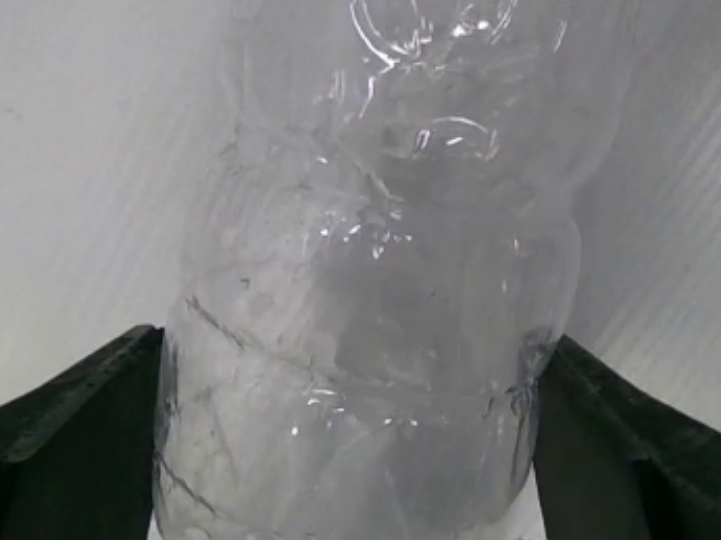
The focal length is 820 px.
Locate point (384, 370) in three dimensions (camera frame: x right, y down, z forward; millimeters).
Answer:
(5, 19, 154)

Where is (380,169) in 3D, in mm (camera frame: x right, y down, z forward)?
(4, -21, 168)

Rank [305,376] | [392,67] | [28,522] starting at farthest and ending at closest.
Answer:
1. [392,67]
2. [305,376]
3. [28,522]

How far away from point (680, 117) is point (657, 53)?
16mm

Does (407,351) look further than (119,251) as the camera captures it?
No

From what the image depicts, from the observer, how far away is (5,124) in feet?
0.729

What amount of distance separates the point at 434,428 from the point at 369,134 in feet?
0.211

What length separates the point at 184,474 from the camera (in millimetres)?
154

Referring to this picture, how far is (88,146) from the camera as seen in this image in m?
0.219

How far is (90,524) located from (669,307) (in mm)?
145

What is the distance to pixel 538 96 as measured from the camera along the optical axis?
18.6cm

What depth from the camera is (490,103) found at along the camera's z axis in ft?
0.594

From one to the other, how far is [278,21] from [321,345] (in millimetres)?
87

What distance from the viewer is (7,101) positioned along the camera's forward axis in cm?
22.1

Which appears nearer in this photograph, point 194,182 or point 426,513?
point 426,513

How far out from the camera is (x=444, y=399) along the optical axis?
0.509 feet

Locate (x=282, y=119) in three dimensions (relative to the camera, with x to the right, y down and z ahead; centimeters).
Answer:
(-1.8, -3.6, 19.3)

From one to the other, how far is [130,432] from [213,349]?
34 mm

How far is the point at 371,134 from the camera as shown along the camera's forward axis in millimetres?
176

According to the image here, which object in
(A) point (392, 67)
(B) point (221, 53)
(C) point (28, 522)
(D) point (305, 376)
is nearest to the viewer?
(C) point (28, 522)

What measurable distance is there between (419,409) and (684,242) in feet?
0.282

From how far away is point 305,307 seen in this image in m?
0.155

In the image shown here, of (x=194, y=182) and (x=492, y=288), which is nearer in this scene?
(x=492, y=288)
